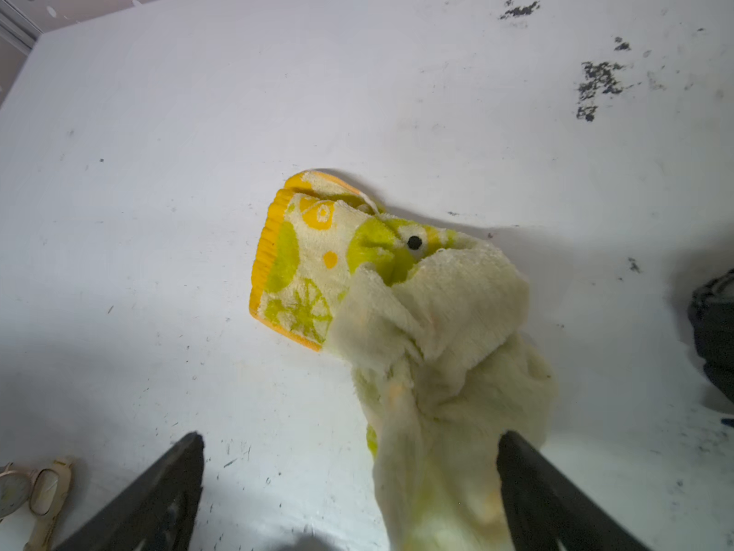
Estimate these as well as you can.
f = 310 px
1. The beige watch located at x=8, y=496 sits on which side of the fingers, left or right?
left
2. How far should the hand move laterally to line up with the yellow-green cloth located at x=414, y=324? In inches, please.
right: 1.1in
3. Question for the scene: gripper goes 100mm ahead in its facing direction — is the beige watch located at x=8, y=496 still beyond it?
no
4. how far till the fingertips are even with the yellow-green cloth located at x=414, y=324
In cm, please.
5.5cm
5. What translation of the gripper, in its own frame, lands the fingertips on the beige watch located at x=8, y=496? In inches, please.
left: 11.1in / down: 7.0in / forward: 3.3in
